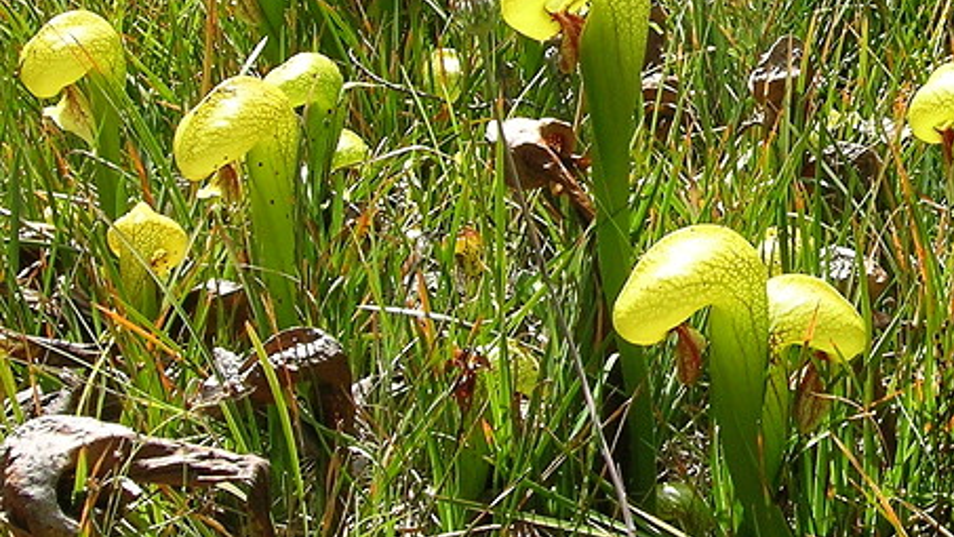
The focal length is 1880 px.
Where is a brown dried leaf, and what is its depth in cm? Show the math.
Location: (289, 375)
Edges: (203, 384), (350, 373)
Apparent size = sqrt((350 - 203)^2 + (384 - 373)^2) = 147 px
True size: about 10.8 cm
Distance from the camera = focal length * true size / apparent size = 1880 * 10.8 / 147 = 138.1 cm
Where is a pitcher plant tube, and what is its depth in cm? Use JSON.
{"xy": [611, 66], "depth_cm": 133.4}
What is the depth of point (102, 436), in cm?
122.5
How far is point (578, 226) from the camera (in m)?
1.505
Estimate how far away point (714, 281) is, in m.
1.211
